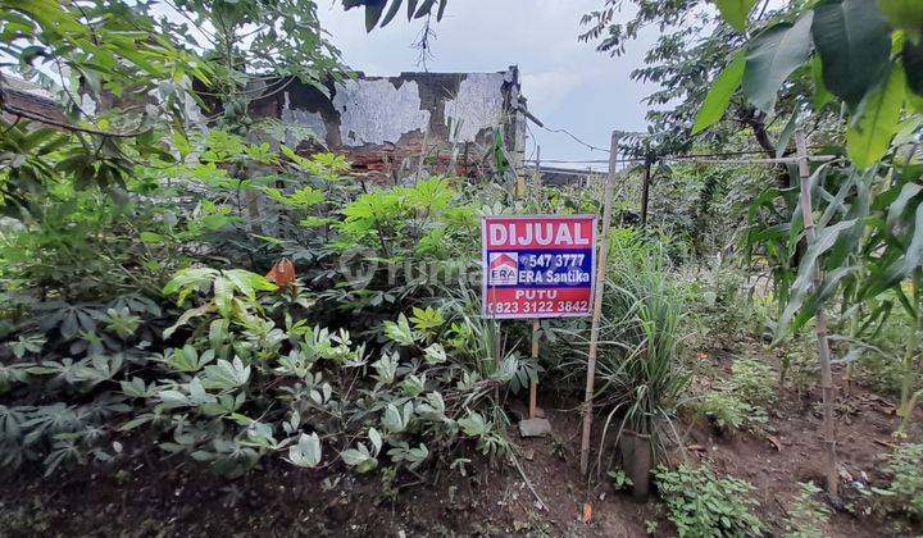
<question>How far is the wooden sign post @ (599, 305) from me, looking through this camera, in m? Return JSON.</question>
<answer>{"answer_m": 2.56}</answer>
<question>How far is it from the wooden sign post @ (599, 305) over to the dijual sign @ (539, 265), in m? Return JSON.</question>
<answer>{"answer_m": 0.39}</answer>
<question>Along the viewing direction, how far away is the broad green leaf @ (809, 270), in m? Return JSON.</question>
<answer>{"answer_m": 2.16}</answer>
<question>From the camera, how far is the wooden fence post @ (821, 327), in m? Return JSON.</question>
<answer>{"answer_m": 2.38}</answer>
